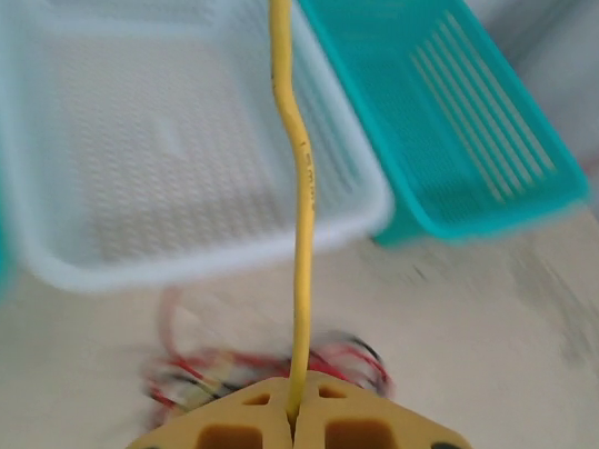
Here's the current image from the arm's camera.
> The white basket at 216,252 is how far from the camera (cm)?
27.3
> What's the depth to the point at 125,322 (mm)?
332
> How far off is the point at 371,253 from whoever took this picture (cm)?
45.5
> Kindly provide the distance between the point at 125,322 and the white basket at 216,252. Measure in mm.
117
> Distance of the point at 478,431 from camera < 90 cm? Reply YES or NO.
YES
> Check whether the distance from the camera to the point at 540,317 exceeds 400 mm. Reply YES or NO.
YES
